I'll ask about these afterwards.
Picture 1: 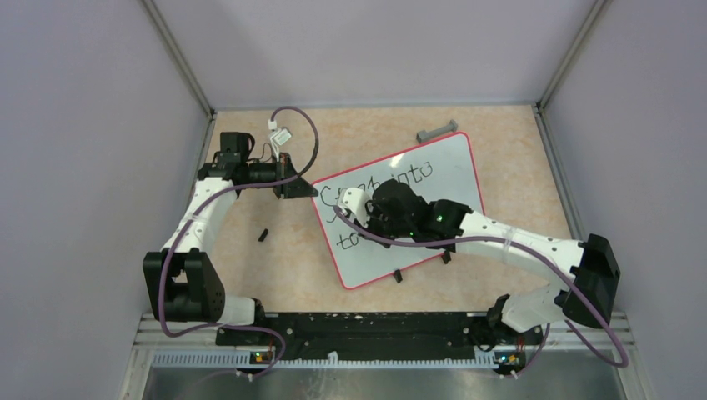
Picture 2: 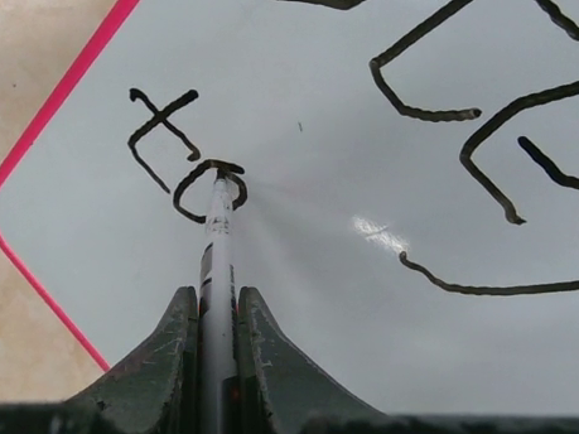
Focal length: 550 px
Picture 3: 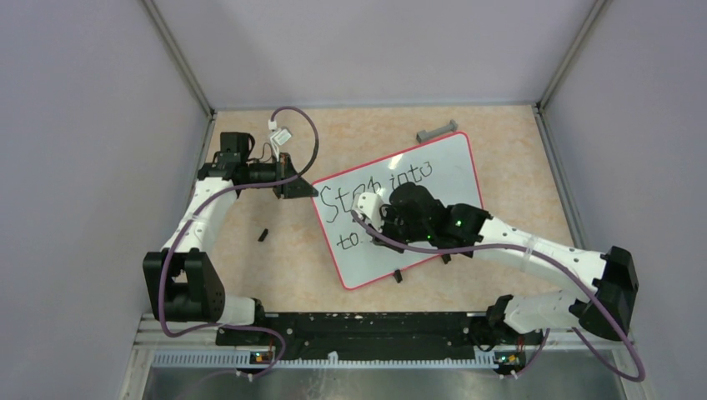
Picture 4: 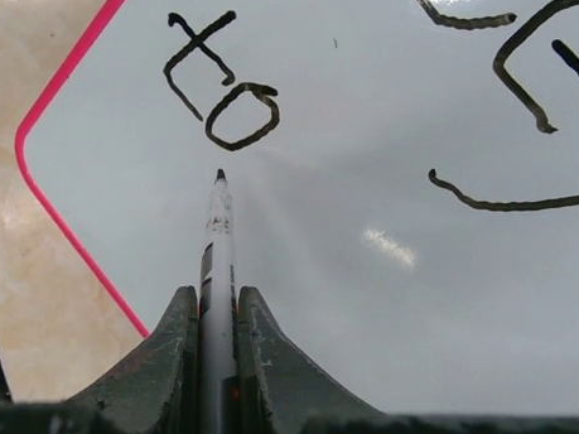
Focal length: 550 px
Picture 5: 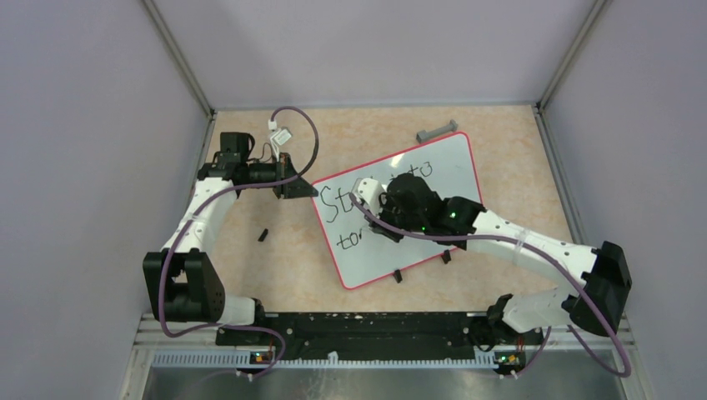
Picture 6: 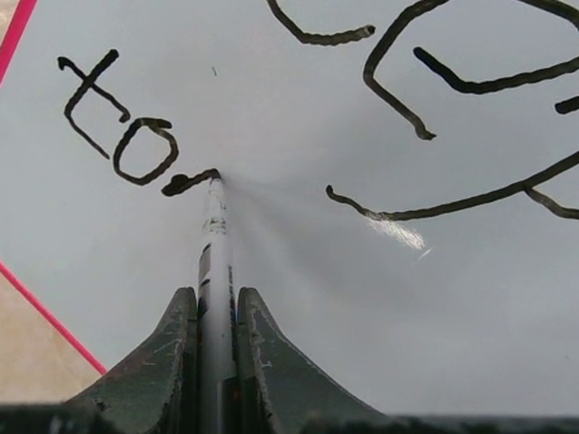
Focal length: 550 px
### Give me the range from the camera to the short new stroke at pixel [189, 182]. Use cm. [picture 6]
19.2

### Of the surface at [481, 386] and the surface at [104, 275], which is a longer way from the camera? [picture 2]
surface at [104, 275]

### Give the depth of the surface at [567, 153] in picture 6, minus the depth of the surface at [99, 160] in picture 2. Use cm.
-6.2

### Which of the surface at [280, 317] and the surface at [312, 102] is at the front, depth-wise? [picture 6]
surface at [312, 102]

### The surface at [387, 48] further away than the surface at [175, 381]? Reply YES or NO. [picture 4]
YES

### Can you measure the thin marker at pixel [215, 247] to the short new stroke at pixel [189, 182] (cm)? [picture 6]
4.8

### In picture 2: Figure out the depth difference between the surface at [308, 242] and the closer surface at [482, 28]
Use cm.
5.1

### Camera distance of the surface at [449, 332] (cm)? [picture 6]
18.4

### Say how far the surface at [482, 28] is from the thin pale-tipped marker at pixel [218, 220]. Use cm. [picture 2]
8.5

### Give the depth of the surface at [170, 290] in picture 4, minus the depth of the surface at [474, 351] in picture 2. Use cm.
7.6

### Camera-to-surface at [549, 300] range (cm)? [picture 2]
16.3

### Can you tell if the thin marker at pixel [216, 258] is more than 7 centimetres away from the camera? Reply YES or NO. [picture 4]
YES

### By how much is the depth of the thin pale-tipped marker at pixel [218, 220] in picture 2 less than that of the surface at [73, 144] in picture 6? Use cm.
4.2

